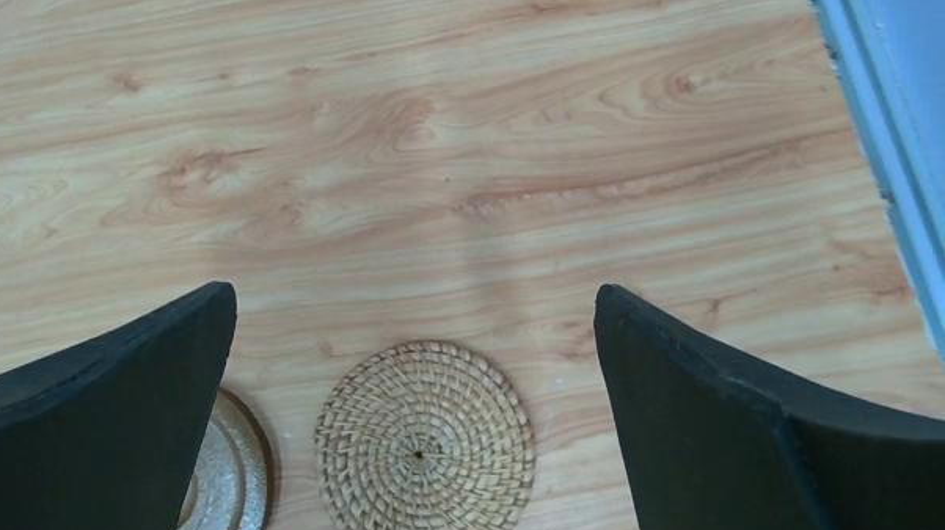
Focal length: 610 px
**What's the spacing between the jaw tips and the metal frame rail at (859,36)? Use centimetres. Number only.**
36.3

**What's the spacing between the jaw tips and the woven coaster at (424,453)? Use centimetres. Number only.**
17.7

